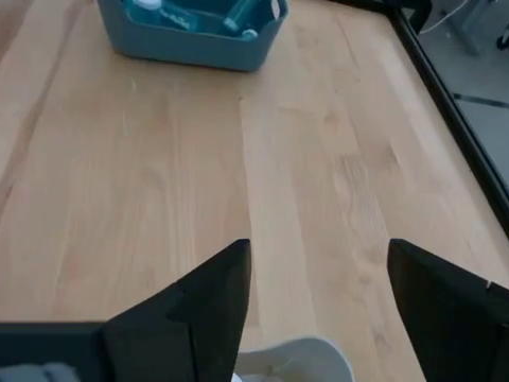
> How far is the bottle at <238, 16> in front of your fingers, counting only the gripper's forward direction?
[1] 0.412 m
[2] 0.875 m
[1]
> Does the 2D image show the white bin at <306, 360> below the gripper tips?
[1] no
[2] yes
[2]
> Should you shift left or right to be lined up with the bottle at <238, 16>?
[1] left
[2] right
[1]
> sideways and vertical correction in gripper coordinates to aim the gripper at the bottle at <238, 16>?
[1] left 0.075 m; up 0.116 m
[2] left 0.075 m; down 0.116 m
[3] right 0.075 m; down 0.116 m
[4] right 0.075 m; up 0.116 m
[1]
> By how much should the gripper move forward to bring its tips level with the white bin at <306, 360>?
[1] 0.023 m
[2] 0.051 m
[2]
